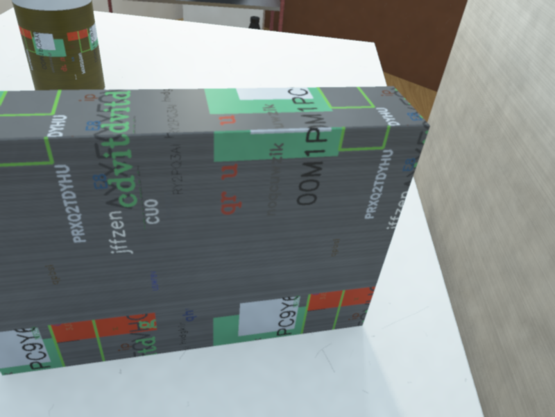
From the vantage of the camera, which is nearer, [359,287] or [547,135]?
[359,287]

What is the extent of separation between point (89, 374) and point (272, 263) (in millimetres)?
167

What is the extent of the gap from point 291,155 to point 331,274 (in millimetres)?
120

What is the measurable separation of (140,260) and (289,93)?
5.76 inches

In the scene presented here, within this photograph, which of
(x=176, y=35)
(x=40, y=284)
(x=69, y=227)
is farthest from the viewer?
(x=176, y=35)

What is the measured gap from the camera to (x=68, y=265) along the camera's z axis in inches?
11.47

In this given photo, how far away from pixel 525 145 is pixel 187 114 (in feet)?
1.874

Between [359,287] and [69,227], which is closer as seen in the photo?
[69,227]

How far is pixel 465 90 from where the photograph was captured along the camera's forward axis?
0.905 meters

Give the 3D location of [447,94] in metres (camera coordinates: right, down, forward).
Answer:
(0.371, -0.250, 1.007)

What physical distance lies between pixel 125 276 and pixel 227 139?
0.122 metres

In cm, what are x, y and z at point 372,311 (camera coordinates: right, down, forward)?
(8.8, 9.5, 42.6)

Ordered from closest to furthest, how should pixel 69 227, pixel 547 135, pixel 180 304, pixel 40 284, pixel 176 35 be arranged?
pixel 69 227, pixel 40 284, pixel 180 304, pixel 547 135, pixel 176 35

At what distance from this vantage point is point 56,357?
346mm

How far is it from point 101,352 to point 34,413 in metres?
0.058

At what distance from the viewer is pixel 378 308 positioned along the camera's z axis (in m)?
0.428

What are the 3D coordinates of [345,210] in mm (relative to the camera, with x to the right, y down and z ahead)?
(46, 1, 314)

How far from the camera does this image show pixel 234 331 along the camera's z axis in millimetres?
374

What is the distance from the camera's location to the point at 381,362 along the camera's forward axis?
0.384 metres

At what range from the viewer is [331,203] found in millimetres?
308

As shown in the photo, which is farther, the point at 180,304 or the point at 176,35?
the point at 176,35

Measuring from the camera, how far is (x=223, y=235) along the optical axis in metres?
0.304

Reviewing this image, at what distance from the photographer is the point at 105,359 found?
360 millimetres
